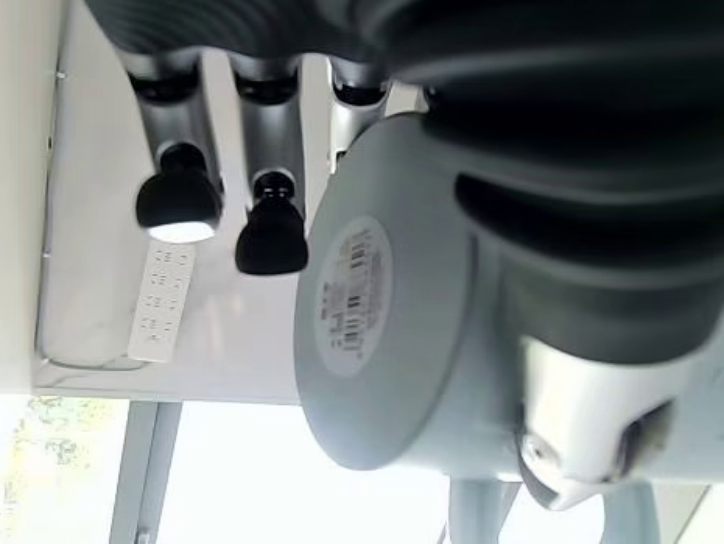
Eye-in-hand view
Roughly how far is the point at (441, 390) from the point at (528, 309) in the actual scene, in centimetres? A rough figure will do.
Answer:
2 cm
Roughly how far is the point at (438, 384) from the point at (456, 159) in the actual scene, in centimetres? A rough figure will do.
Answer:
4 cm
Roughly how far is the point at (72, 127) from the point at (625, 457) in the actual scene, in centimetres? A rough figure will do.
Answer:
76 cm
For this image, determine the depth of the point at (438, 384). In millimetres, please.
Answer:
84 mm
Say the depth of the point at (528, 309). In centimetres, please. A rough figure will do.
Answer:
7 cm
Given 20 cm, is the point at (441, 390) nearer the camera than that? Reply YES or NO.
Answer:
YES
